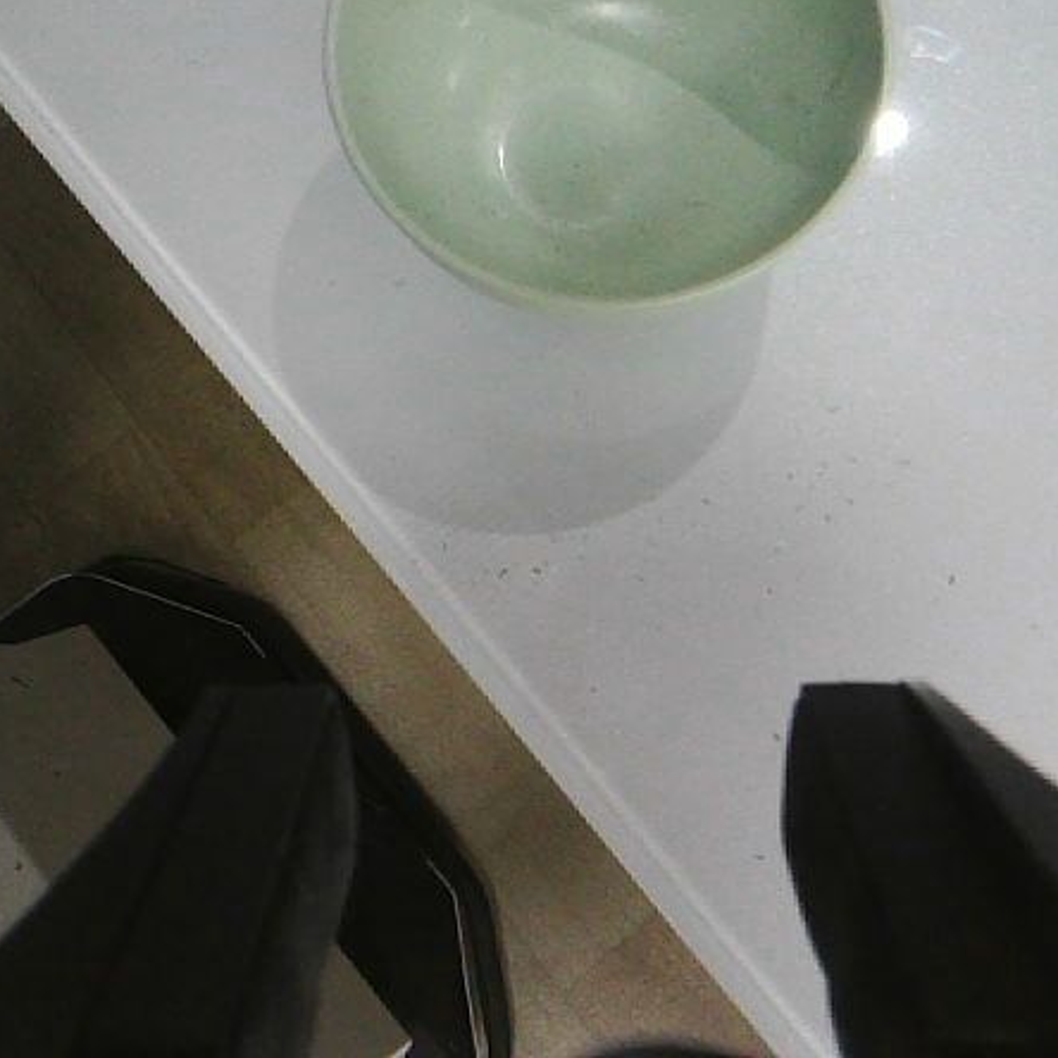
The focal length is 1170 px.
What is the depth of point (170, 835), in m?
0.089
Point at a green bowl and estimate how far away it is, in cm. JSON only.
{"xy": [599, 106], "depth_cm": 33.6}
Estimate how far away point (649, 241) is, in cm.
31.6
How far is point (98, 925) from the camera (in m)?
0.080
